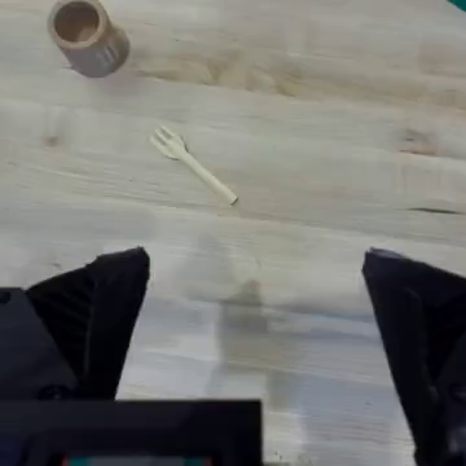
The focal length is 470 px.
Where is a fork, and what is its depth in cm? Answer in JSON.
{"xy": [194, 163], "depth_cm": 49.1}
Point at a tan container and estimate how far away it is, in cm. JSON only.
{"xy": [88, 36], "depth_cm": 49.3}
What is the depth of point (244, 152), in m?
0.50
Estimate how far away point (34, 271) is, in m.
0.48
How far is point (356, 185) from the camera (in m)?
0.49
